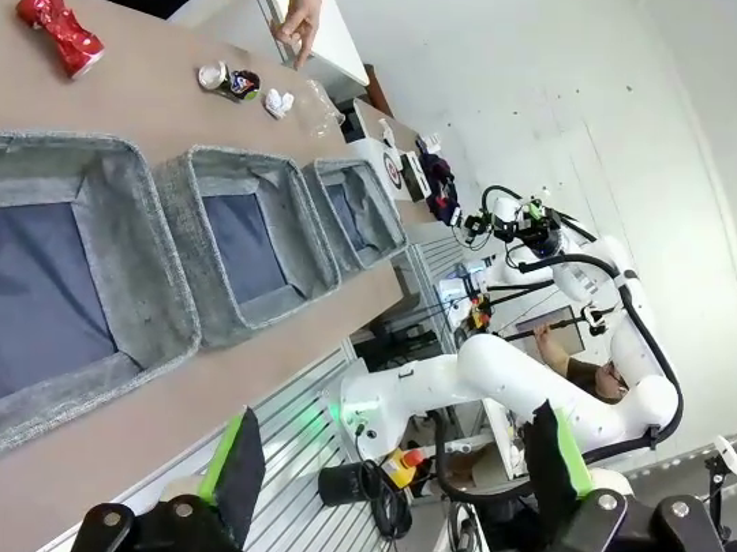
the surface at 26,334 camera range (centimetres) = 35.0
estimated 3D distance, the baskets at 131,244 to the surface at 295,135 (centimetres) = 59.0
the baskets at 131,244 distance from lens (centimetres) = 45.8
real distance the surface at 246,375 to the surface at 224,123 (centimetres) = 40.8
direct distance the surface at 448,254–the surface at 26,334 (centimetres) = 224.6
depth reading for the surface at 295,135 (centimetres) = 98.2
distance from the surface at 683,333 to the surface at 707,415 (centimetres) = 73.3
